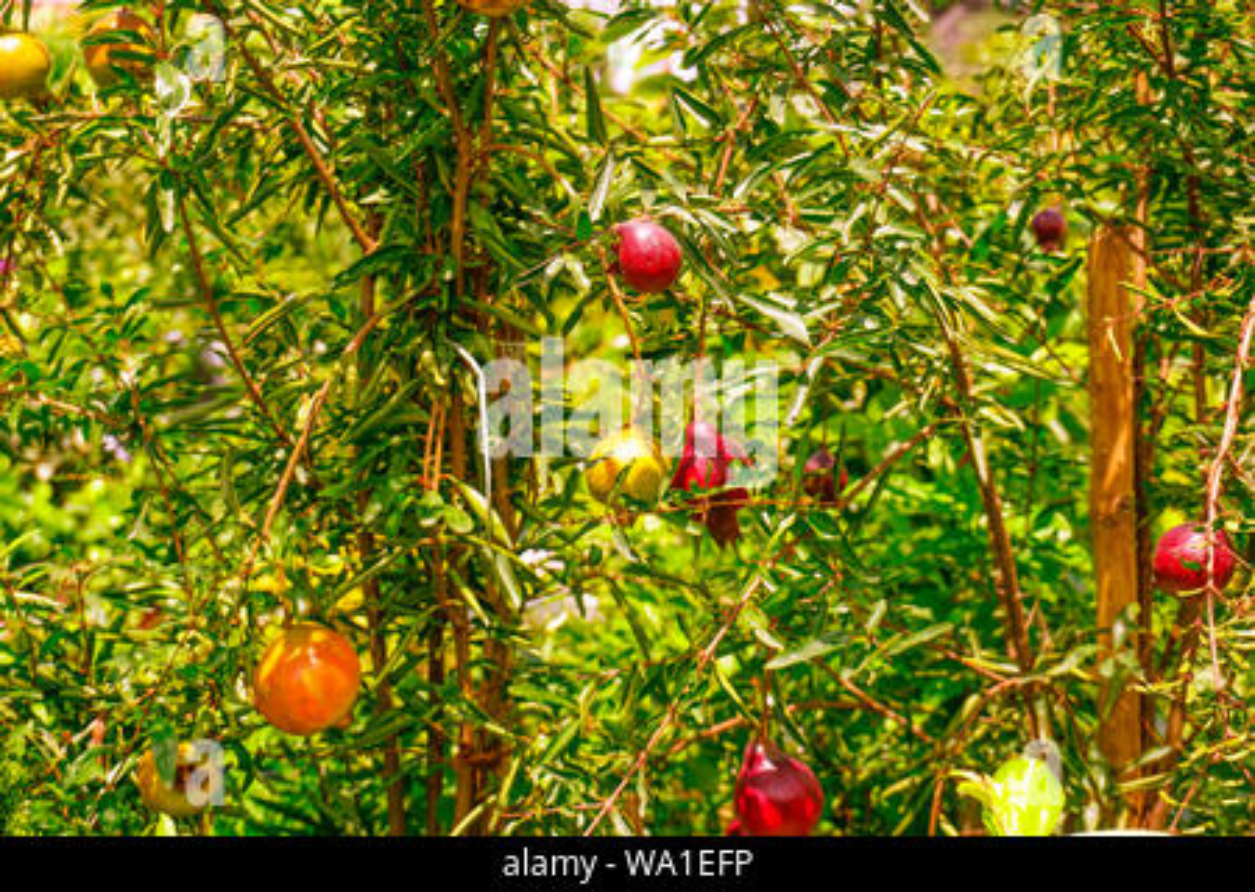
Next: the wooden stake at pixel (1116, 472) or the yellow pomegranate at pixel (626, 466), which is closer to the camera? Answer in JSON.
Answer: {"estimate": "yellow pomegranate"}
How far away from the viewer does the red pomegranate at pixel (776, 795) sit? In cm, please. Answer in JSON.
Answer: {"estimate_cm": 112.0}
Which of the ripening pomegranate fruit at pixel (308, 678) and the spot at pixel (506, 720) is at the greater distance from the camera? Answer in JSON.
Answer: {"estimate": "spot at pixel (506, 720)"}
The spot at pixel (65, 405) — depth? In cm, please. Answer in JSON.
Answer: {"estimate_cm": 126.0}
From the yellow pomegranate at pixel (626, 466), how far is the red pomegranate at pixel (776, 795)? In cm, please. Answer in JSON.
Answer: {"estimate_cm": 21.5}
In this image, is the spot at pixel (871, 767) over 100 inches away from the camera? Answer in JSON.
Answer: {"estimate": false}
